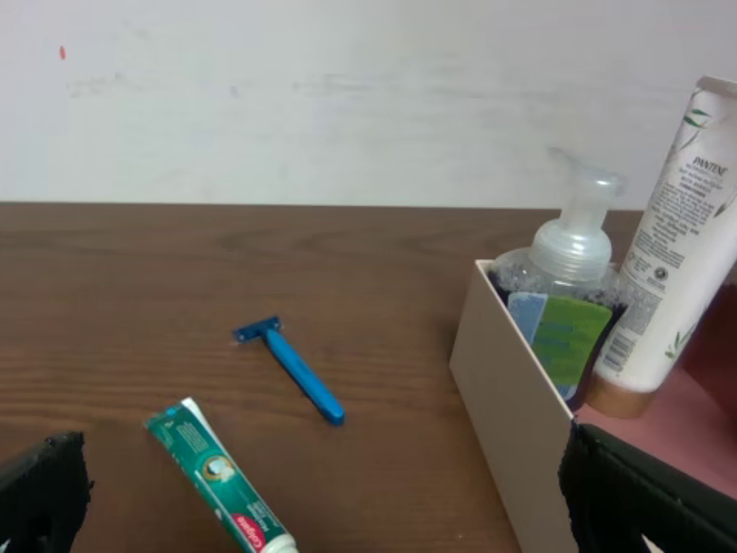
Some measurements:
Depth reading at the tube @ (736, 151)? Answer in a sentence.
The camera is separated from the tube @ (736, 151) by 253 mm.

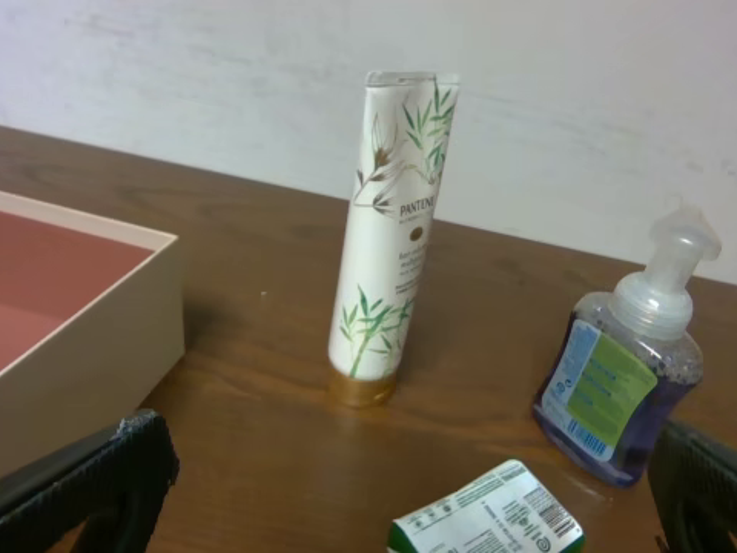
Depth reading at the tube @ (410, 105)? Answer in a sentence.
The camera is separated from the tube by 252 mm.

